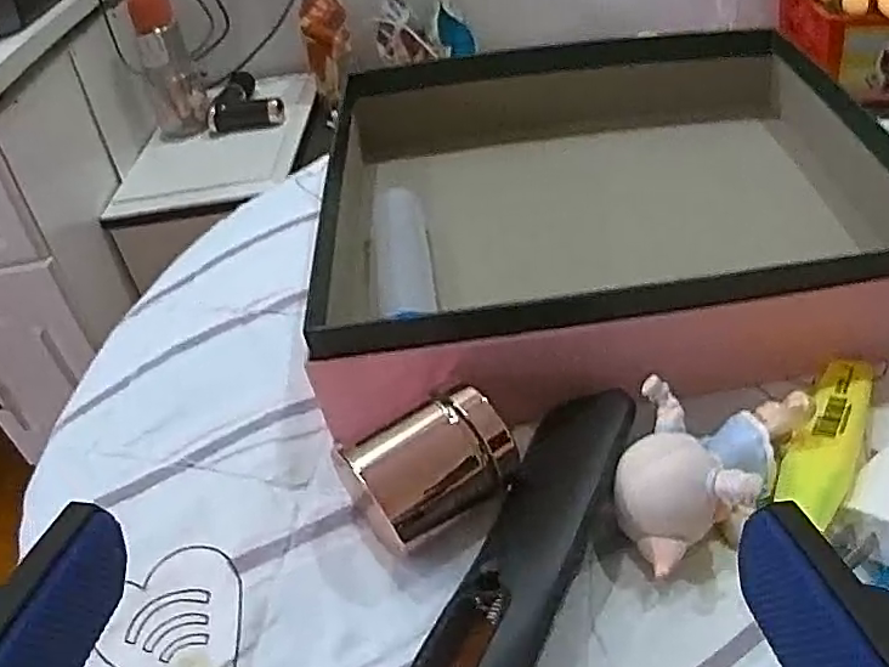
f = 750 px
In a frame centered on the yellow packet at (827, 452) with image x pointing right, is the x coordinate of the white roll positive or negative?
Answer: Negative.
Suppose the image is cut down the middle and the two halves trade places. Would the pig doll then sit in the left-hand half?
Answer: Yes.
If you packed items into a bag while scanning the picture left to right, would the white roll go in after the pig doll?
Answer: No.
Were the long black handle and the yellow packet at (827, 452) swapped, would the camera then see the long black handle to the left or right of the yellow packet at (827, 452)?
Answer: Right.
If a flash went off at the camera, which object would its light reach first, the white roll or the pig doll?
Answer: The pig doll.
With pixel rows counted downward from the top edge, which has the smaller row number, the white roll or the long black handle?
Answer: The white roll.
